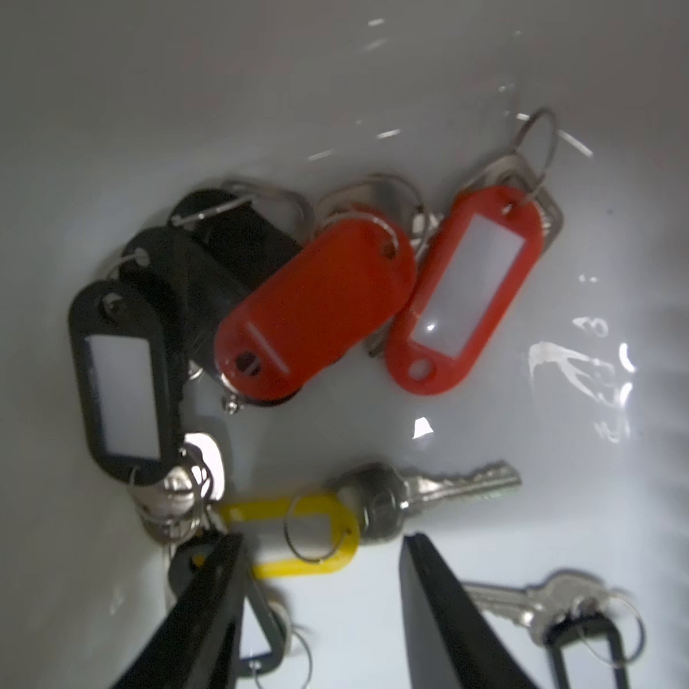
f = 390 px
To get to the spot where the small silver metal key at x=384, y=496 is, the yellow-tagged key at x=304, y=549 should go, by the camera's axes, 2 centimetres right, 2 centimetres up and 0 centimetres back.
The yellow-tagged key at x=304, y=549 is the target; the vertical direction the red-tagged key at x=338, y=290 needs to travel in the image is down.
